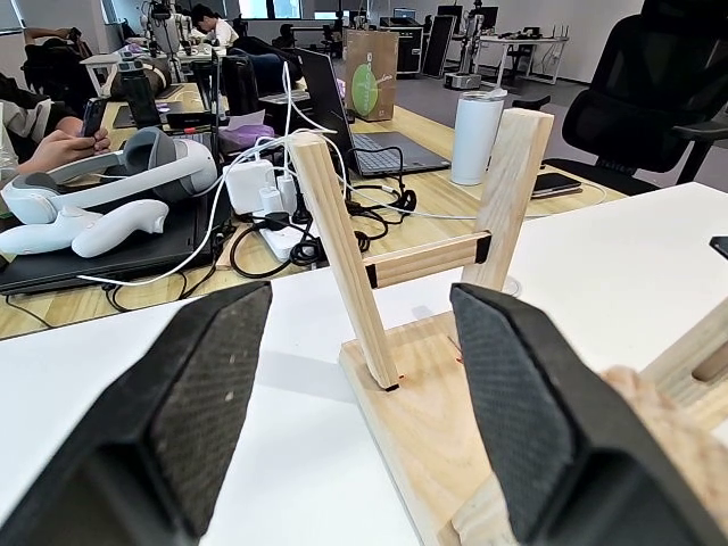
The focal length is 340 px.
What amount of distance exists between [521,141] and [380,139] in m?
0.875

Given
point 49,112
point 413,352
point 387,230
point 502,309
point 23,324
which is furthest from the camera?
point 49,112

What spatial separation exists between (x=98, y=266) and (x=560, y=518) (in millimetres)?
565

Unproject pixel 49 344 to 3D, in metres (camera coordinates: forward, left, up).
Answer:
(0.383, 0.346, -0.070)

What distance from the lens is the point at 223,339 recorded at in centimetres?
7.2

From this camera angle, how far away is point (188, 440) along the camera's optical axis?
6.0 cm

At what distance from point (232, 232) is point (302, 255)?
0.160 metres

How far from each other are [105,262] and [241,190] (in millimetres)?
214

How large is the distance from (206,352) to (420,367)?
0.910ft

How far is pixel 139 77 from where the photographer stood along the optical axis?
1.000 m

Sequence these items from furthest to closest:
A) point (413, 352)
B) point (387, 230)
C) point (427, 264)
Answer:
point (387, 230) > point (413, 352) > point (427, 264)

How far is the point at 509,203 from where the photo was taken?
9.66 inches

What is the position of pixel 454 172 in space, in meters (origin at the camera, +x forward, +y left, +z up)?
(0.763, -0.206, 0.242)

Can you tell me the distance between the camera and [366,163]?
0.839m

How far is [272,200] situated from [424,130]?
0.769m

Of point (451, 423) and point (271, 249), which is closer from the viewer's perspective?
point (451, 423)

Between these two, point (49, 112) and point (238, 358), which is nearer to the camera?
point (238, 358)

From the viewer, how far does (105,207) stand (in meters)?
0.519

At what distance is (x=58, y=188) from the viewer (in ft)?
1.767

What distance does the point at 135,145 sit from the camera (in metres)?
0.622

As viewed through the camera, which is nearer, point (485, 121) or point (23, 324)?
point (23, 324)

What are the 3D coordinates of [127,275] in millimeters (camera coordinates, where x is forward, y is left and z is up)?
(478, 321, 8)

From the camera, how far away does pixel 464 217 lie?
636 mm
